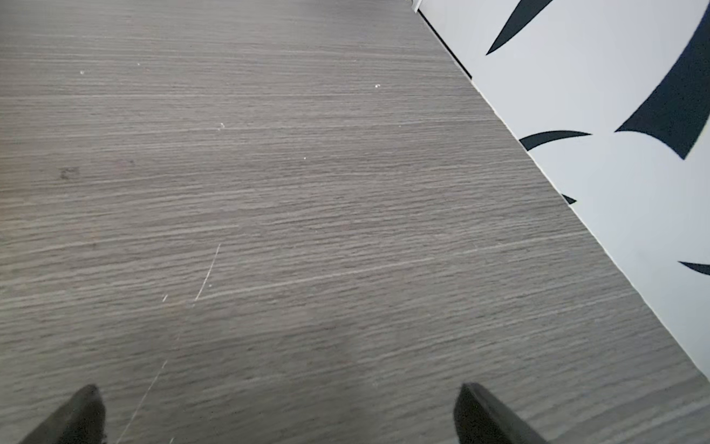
When you look at this photo, can you tell me which of the two, the spot at pixel <73, 106> or the spot at pixel <442, 41>, is positioned farther away from the camera that took it?
Answer: The spot at pixel <442, 41>
The spot at pixel <277, 107> from the spot at pixel <556, 180>, distance?
Answer: Approximately 26.2 centimetres
For this image, determine the depth of the spot at pixel <556, 180>.
Answer: Approximately 36.3 centimetres
What depth would a depth sensor at the camera report for the spot at pixel <277, 107>?
Answer: Approximately 23.9 centimetres
From where this photo was taken, how far away is the spot at pixel <537, 396>?
Answer: Approximately 18.9 centimetres
Estimate depth: the spot at pixel <641, 360>.
Answer: Approximately 22.7 centimetres
What distance is there between the spot at pixel <442, 41> and the spot at pixel <450, 229>?
Answer: Approximately 31.7 centimetres
Depth reading at the spot at pixel <450, 229>?
Answer: Approximately 23.1 centimetres
